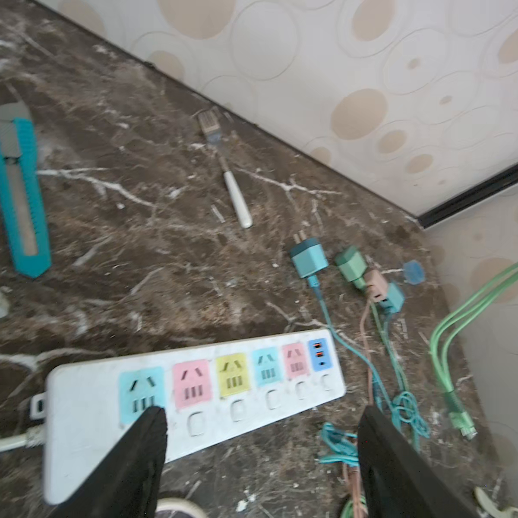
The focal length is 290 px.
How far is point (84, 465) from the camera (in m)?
0.191
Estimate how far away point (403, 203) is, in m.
0.800
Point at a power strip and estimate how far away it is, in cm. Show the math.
Location: (228, 387)
Edges: (46, 439), (330, 332)
Span in pixels = √((330 - 46)² + (439 - 332)²) = 303 px
Physical span ≈ 29.5 cm
Distance = focal length × physical span / span in pixels = 290 × 29.5 / 303 = 28.2 cm
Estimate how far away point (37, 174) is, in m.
0.270
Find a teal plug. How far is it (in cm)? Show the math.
Location: (349, 261)
Edges: (343, 251), (365, 286)
Span in pixels = √((365 - 343)² + (286 - 251)²) = 41 px
Physical span ≈ 6.8 cm
Distance = focal length × physical span / span in pixels = 290 × 6.8 / 41 = 48.1 cm
